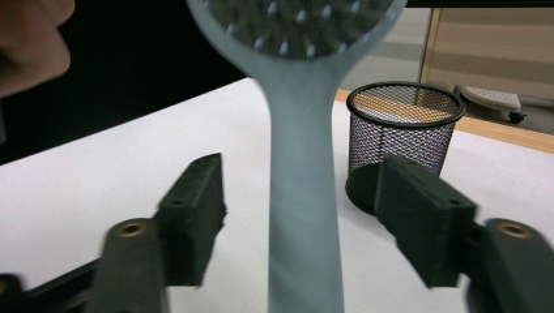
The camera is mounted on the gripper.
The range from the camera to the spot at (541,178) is 282 mm.
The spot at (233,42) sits 101 mm from the camera.
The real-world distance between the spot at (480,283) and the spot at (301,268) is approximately 48 mm.
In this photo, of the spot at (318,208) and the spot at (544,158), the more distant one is the spot at (544,158).
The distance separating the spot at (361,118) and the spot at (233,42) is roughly 146 mm.
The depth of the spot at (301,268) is 91 mm.
